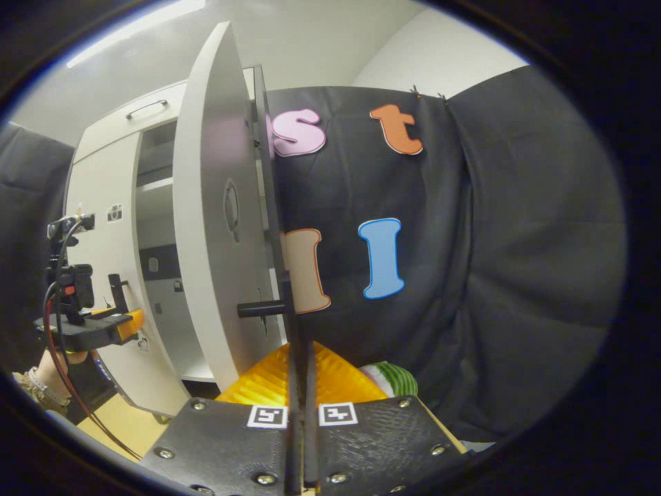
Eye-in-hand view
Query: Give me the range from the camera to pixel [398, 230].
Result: 79.9 centimeters
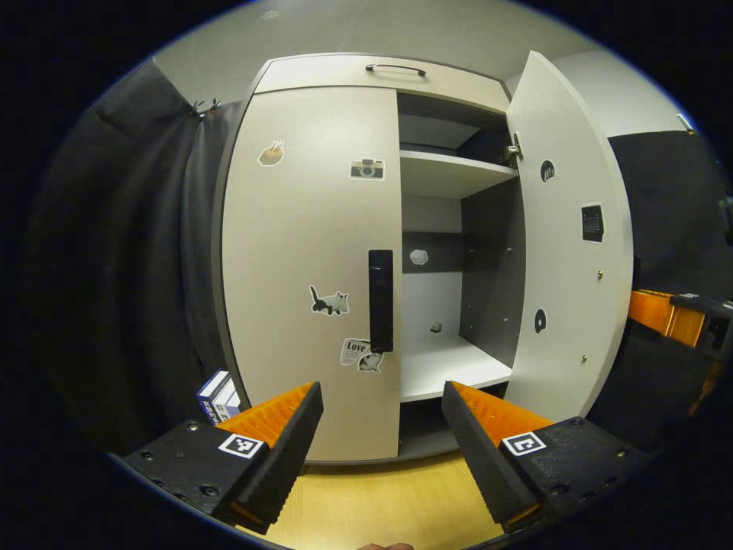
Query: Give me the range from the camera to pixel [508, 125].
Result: 33.1 centimeters
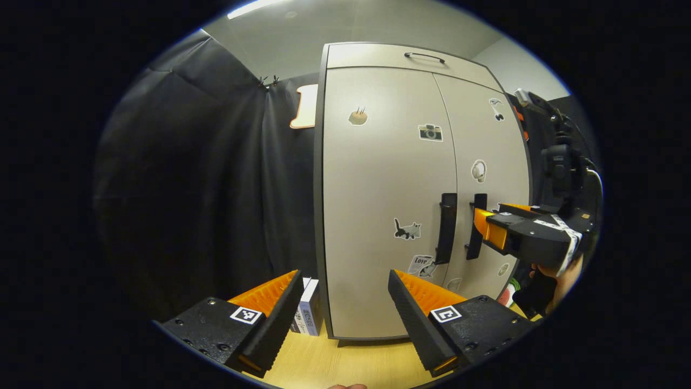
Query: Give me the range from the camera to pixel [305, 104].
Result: 73.2 centimeters
